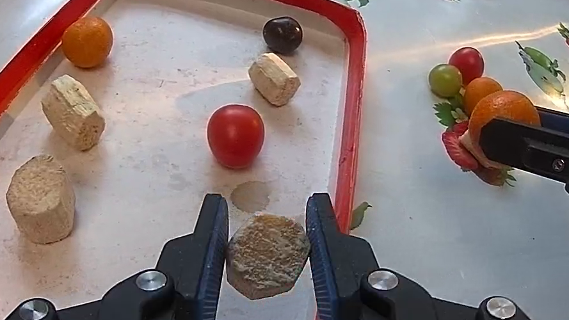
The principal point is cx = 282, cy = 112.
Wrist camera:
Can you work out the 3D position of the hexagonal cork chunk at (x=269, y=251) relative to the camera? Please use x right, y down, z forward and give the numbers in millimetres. (1, 43, 111)
